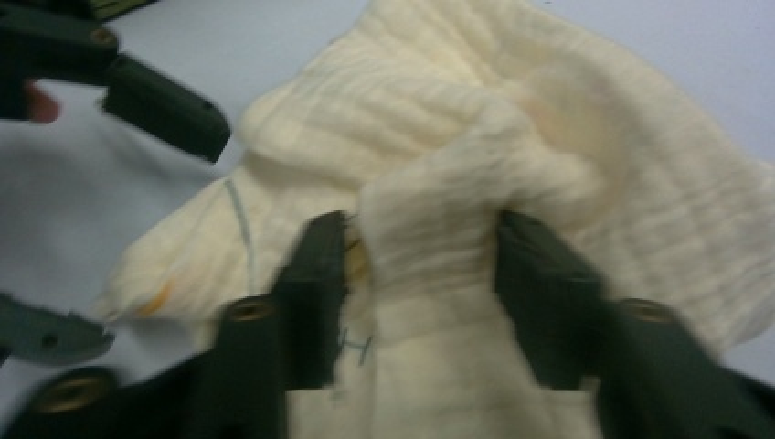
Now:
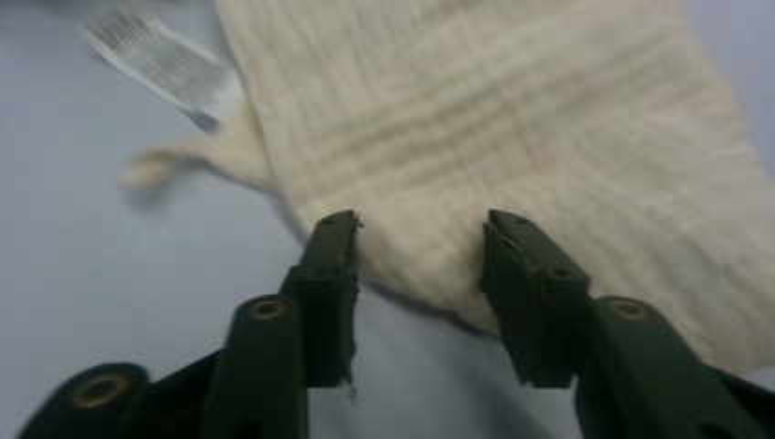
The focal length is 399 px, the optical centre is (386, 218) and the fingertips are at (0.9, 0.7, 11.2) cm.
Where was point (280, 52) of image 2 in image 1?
[337, 385]
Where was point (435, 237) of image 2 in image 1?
out of view
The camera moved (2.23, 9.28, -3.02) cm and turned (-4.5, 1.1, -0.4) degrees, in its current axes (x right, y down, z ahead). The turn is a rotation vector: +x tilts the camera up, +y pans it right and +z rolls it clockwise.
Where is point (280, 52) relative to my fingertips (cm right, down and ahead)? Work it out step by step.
Match in image 1: (337, 385)
Lens distortion: small
Corrected for the turn = (337, 385) rotated by (4.5, -1.1, 0.4) degrees = (330, 349)
Parallax in y = 349 - 52 = 297 px
Pixels from centre = 349 - 218 = 131 px
Depth = (focal length * move down - pixels from centre * move ahead) / parallax = (399 * 9.28 - 131 * (-3.02)) / 297 = (3702.72 - (-395.62)) / 297 = 4098.34 / 297 = 13.8 cm
Right of the camera = (x - centre x) * depth / focal length = (280 - 386) * 13.8 / 399 = -3.7 cm
Down from the camera = (y - centre y) * depth / focal length = (52 - 218) * 13.8 / 399 = -5.7 cm
From the fingertips = (right, down, depth) - fingertips = (-3.7, -5.7, 13.8) - (0.9, 0.7, 11.2) = (-4.6, -6.4, 2.6) cm
Would closing now pinch that exact spot? no
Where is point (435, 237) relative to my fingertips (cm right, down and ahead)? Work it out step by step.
Match in image 1: out of view, so can't triangulate
Estimated depth ~ 10.7 cm
Right of the camera = (x - centre x) * depth / focal length = (435 - 386) * 10.7 / 399 = 1.3 cm
Down from the camera = (y - centre y) * depth / focal length = (237 - 218) * 10.7 / 399 = 0.5 cm
From the fingertips = (right, down, depth) - fingertips = (1.3, 0.5, 10.7) - (0.9, 0.7, 11.2) = (0.4, -0.2, -0.5) cm
Would closing now pinch that exact spot? yes
